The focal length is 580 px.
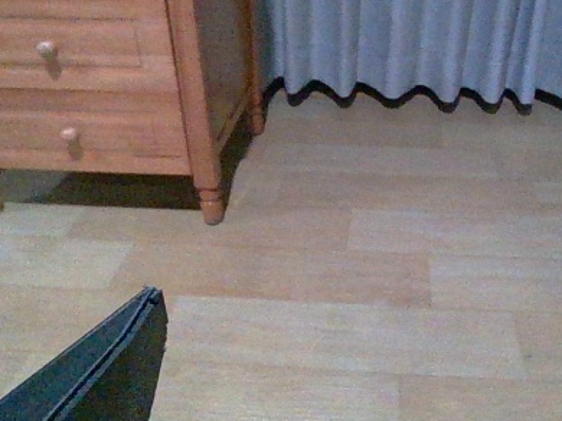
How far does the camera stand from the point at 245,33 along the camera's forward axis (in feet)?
3.758

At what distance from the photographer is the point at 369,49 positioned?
1.337 m

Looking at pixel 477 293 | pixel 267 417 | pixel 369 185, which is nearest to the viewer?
pixel 267 417

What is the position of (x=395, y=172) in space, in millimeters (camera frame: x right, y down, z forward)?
(240, -80, 1185)

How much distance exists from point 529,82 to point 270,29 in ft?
2.038

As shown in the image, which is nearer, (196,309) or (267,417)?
(267,417)

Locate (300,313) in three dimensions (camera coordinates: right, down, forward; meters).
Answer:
(0.030, 0.152, 0.861)

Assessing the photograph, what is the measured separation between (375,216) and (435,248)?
0.447 ft

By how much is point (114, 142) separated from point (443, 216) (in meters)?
0.587

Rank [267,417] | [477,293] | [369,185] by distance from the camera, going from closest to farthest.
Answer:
1. [267,417]
2. [477,293]
3. [369,185]

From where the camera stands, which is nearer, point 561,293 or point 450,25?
point 561,293

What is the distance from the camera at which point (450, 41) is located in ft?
4.132

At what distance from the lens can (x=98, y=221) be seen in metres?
1.083

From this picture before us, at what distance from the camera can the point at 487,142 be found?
4.171ft

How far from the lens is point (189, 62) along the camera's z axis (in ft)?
2.816

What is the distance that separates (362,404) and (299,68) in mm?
886

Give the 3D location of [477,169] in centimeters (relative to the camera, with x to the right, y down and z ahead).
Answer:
(41.8, -8.7, 118.1)

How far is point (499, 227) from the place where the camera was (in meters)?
1.010

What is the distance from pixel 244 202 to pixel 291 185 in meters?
0.107

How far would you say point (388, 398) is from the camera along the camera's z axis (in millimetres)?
723

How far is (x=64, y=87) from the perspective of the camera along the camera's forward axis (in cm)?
91.2

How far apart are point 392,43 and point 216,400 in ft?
2.924

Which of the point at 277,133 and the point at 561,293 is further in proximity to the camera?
the point at 277,133
